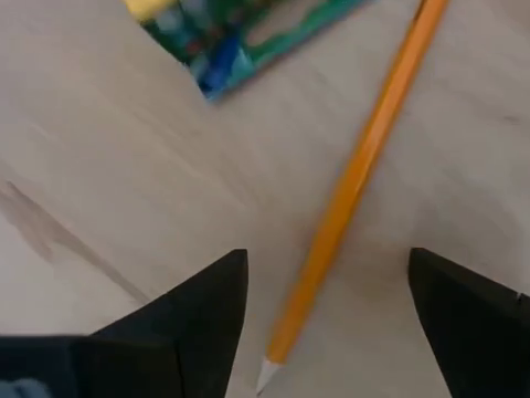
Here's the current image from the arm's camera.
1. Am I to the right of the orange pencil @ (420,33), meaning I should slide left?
No.
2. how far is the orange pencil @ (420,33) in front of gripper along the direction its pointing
20 mm.
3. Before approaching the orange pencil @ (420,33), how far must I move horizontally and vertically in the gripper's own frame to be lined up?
27 mm to the right / 65 mm up.
